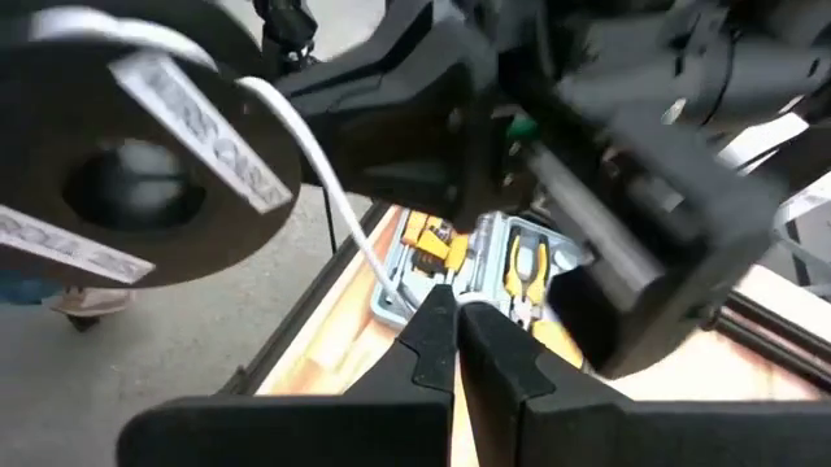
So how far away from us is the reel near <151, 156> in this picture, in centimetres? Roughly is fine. 9 cm
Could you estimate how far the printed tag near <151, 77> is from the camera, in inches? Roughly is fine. 3 in
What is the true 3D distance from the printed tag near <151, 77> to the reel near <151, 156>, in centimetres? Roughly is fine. 2 cm
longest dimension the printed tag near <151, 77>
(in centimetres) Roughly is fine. 4 cm
